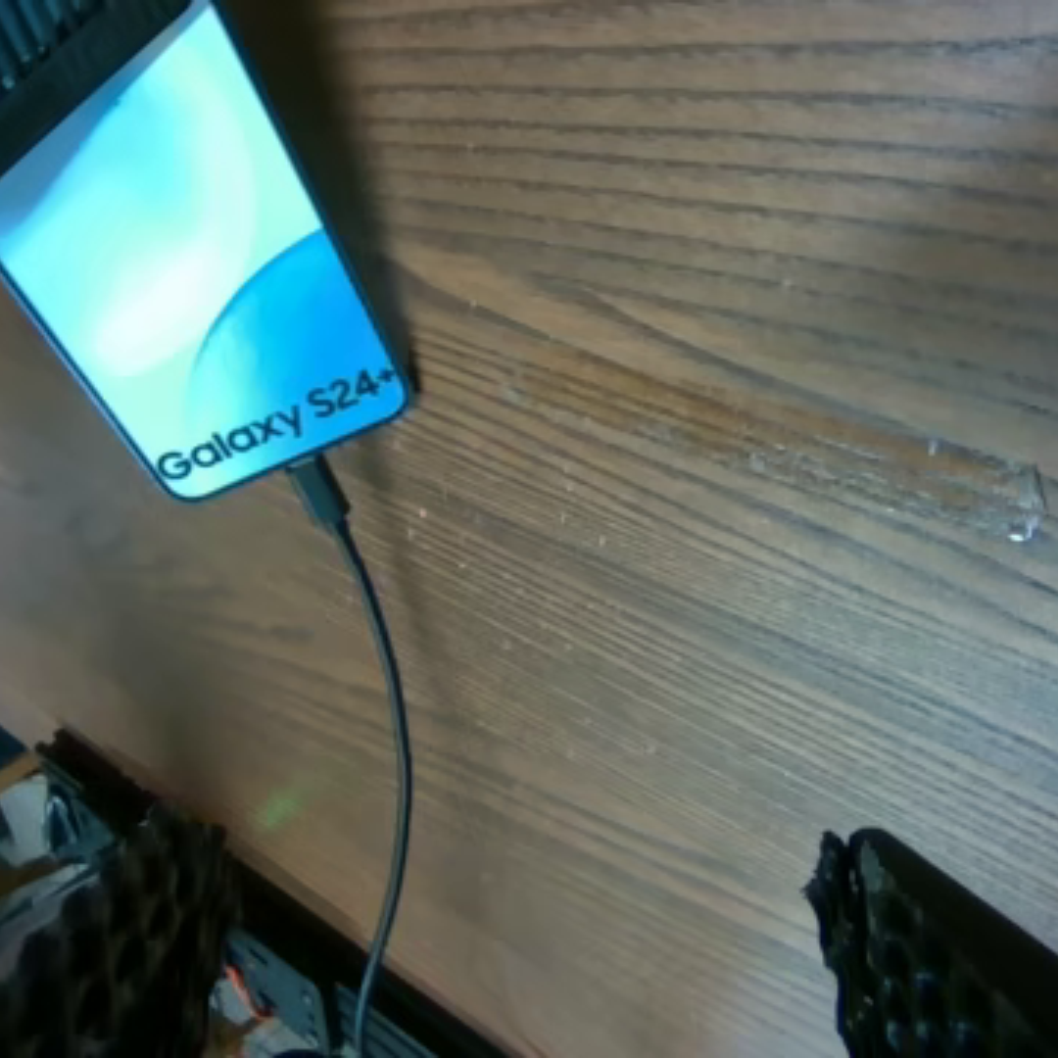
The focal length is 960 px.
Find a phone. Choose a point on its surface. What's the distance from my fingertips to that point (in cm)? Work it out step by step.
Where the fingertips would meet: pixel (538, 874), depth ≈ 9.5 cm
Phone: pixel (148, 230), depth ≈ 22.3 cm
Ahead = object depth - fingertip depth = 22.3 - 9.5 = 12.8 cm
Right of the fingertips ≈ -9.2 cm
Down from the fingertips ≈ -10.4 cm
Straight-line distance = √(ahead² + right² + down²) = √(12.8² + (-9.2)² + (-10.4)²) = 18.9 cm
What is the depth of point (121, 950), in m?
0.07
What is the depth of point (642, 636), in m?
0.26
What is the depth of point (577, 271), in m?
0.22
